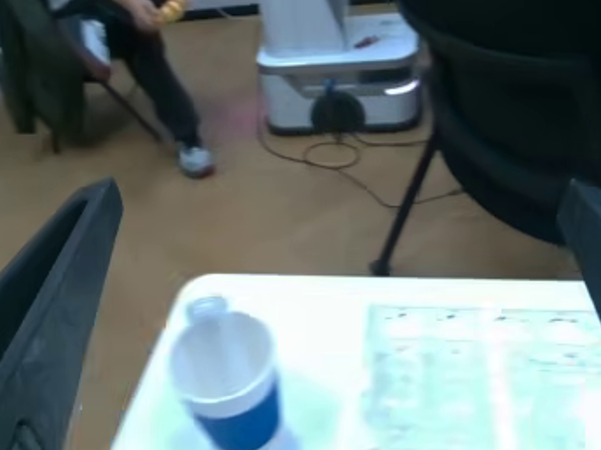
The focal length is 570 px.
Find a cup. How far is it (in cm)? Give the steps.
Position in the image: (222, 358)
Edge pixels: (174, 381), (277, 373)
Span in the image = √((277 - 174)² + (381 - 373)²) = 103 px
Real span ≈ 6.8 cm
Depth = focal length · real span / span in the image = 570 · 6.8 / 103 = 37.6 cm
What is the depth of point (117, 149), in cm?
224.6
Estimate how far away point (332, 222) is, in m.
1.721
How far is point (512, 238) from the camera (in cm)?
156.9
